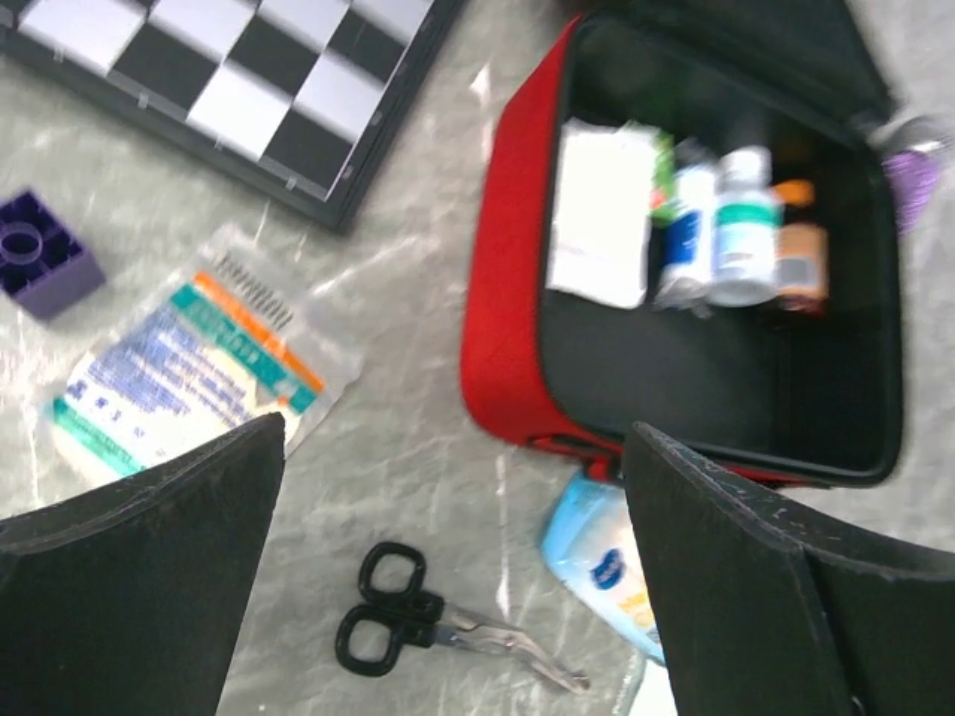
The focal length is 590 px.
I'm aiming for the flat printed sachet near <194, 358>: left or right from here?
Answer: Left, no doubt.
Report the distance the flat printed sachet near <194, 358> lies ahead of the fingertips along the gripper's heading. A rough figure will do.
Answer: Roughly 9 centimeters.
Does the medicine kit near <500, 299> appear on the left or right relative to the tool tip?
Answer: The answer is right.
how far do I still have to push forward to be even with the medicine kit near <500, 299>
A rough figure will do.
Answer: About 12 centimeters.
